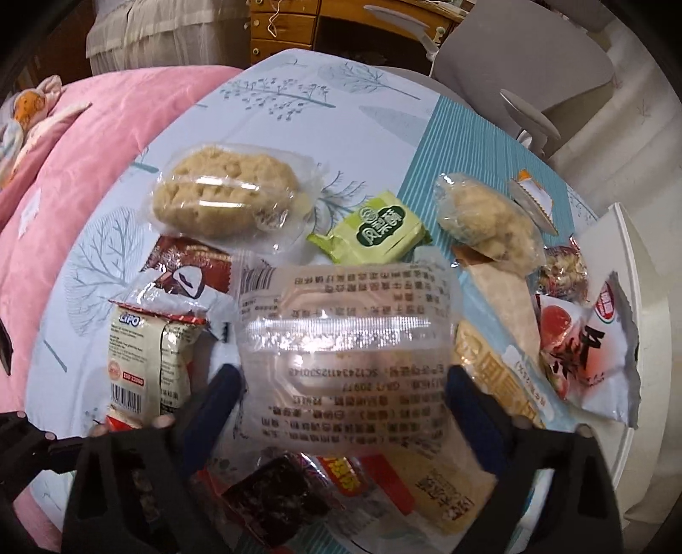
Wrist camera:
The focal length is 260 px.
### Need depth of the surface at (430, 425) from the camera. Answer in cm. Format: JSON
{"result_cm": 8.6}

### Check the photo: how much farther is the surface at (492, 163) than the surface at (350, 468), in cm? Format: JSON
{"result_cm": 12.9}

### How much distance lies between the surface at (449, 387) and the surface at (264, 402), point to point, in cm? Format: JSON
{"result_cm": 7.1}

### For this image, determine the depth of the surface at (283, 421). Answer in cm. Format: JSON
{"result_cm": 8.8}

